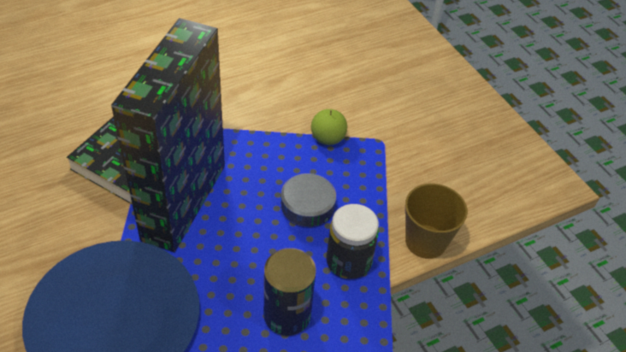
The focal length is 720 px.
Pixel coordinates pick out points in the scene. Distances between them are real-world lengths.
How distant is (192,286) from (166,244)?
0.278ft

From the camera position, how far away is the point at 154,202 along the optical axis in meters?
0.98

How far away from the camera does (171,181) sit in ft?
3.14

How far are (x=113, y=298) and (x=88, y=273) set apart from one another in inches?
2.17

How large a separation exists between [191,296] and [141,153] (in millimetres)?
221

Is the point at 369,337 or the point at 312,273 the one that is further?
the point at 369,337

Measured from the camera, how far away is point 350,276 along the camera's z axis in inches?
40.74

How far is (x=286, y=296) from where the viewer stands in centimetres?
89.9

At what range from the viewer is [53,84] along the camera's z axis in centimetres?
127.8

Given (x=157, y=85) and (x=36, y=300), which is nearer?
(x=157, y=85)

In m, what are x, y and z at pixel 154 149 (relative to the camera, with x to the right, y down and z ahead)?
(-0.198, -0.034, 0.887)

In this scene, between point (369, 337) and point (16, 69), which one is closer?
point (369, 337)

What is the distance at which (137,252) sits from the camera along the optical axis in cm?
103.7

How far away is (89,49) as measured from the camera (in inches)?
52.97

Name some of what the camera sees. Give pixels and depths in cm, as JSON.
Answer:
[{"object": "jar", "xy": [352, 241], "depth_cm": 97.4}, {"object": "can", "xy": [288, 290], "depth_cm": 89.1}, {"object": "plate", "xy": [110, 314], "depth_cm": 98.1}]

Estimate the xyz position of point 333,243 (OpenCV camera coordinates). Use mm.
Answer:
(29, 94, 999)

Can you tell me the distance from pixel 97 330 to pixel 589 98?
2.28m

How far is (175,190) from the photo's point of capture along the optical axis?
0.98 m
